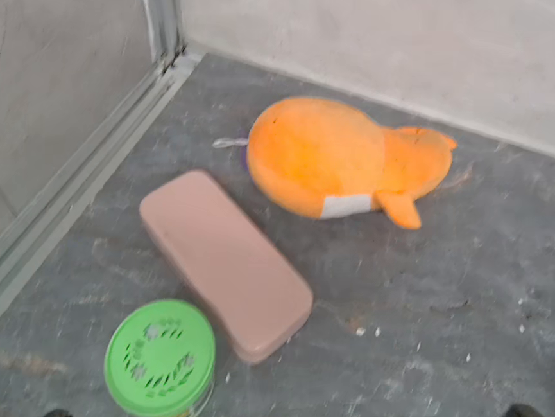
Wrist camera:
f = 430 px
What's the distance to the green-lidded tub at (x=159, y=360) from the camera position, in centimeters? Depth: 27.3 cm.
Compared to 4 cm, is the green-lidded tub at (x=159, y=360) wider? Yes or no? Yes.
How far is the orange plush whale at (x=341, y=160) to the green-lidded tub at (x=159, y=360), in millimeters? Around 195 mm, point to point.
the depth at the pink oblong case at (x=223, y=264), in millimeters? 341 mm, roughly.
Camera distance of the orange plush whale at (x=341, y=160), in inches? I'd say 14.0 in.
